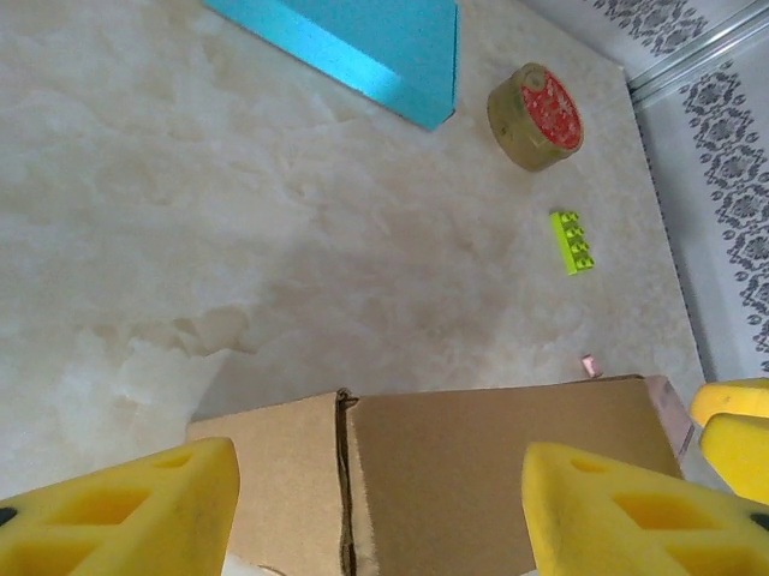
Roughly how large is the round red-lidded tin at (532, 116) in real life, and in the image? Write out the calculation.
Physical size ≈ 9.1 cm
Edge pixels: (507, 80), (562, 159)
Apparent size = √((562 − 507)² + (159 − 80)²) = 96 px
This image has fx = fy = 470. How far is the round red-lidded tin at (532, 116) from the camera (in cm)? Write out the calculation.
Distance = focal length × physical size ÷ apparent size = 470 × 9.1 ÷ 96 = 44.6 cm
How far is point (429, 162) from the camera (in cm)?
39.2
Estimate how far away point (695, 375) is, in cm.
56.0
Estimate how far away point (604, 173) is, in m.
0.571
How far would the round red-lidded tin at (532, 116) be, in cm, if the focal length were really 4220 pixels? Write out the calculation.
Distance = focal length × physical size ÷ apparent size = 4220 × 9.1 ÷ 96 = 400.0 cm
